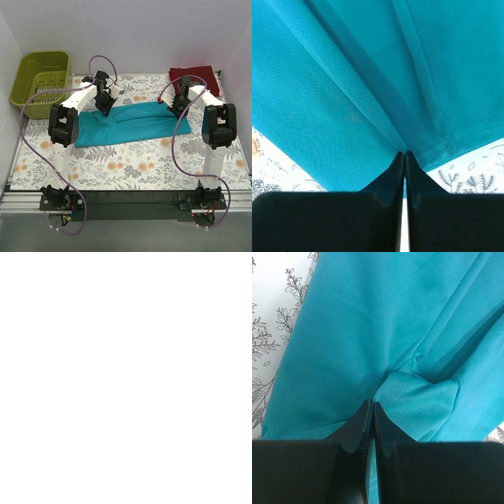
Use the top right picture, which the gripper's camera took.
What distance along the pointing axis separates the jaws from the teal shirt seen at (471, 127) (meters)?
about 0.014 m

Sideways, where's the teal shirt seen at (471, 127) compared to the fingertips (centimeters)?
right: 4.7 cm

